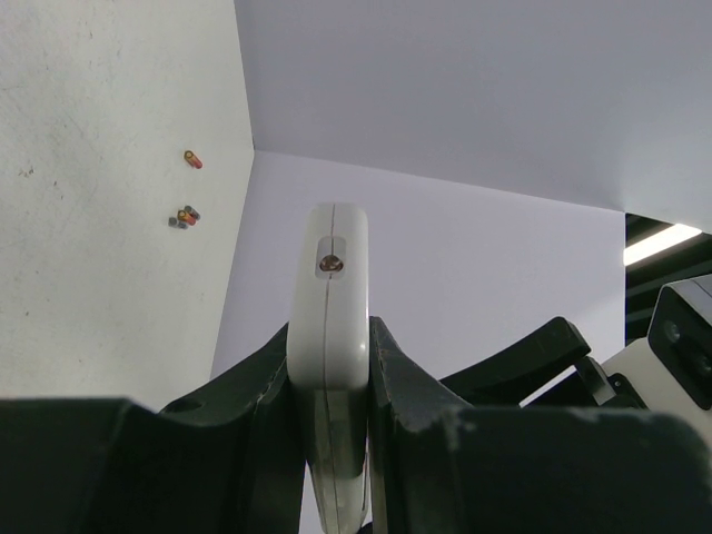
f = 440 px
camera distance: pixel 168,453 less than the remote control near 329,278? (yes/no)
Yes.
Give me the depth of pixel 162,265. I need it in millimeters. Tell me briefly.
Pixel 162,265 has a depth from the camera of 478 mm.
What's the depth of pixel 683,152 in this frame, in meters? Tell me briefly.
Looking through the camera, pixel 683,152 is about 0.847 m away.
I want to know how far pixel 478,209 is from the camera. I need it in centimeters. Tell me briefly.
The distance from the camera to pixel 478,209 is 103.7 cm.
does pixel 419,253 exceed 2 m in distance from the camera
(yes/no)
No.
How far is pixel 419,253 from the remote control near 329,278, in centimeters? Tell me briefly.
The 3D distance between pixel 419,253 and the remote control near 329,278 comes to 90.1 cm.
